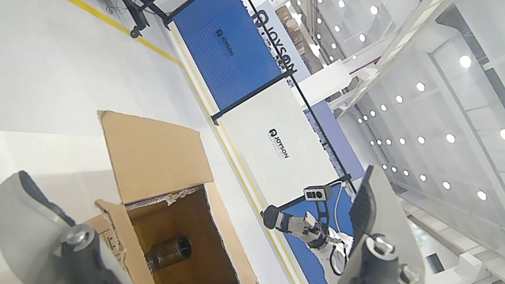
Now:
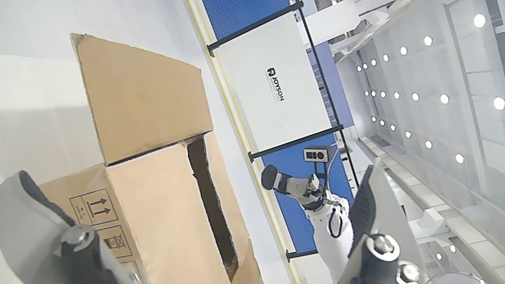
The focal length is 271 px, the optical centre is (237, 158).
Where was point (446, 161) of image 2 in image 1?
[468, 200]
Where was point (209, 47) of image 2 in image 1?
[213, 117]
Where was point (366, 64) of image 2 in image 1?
[366, 116]
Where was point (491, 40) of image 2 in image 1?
[482, 77]
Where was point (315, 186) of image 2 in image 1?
[310, 223]
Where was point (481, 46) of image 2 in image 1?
[473, 84]
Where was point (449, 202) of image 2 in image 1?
[482, 243]
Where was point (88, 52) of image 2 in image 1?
[109, 123]
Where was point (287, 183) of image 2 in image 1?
[289, 222]
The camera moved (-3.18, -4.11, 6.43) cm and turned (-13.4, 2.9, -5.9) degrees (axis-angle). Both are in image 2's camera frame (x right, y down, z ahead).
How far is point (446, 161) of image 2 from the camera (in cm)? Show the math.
Same point in image 1: (468, 200)
Lens distortion: too large to triangulate
Depth by eye ≈ 638.1 cm
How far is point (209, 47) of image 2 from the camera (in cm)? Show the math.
Same point in image 1: (213, 117)
Lens distortion: small
Without the rotation = (213, 117) rotated by (13.4, -2.9, 5.9) degrees = (205, 45)
Parallax in x = 205 − 209 = -4 px, too small to triangulate
Depth by eye ≈ 308.0 cm
